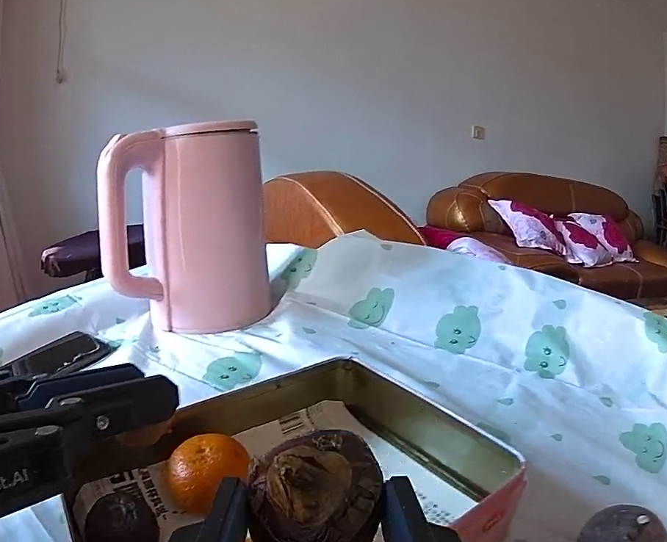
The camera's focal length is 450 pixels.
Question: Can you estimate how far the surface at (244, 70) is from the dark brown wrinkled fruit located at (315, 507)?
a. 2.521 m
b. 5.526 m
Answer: a

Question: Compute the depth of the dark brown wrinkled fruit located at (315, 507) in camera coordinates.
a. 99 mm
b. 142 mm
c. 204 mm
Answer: a

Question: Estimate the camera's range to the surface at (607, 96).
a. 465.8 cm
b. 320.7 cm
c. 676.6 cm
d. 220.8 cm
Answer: b

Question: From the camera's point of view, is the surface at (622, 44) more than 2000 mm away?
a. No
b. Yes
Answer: b

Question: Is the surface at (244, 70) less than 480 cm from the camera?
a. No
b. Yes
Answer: b

